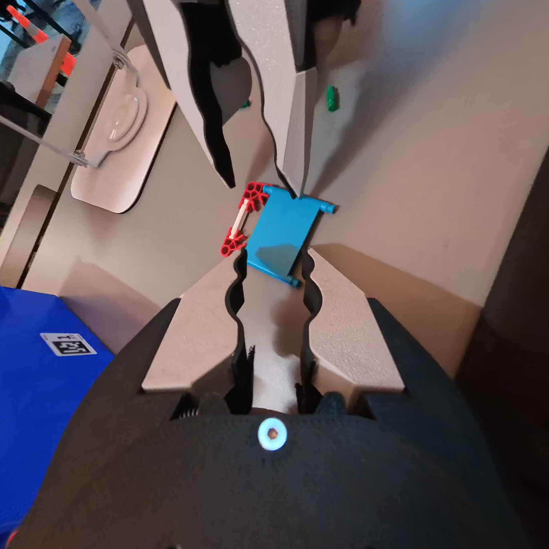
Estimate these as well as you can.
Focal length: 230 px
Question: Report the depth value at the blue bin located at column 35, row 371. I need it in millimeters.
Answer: It's about 153 mm away.

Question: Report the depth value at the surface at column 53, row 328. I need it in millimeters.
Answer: It's about 214 mm away.

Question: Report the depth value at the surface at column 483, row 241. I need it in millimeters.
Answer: It's about 115 mm away.

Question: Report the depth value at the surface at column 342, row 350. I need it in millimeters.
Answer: It's about 72 mm away.

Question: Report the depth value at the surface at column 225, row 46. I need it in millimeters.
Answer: It's about 131 mm away.

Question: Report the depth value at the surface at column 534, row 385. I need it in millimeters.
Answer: It's about 86 mm away.

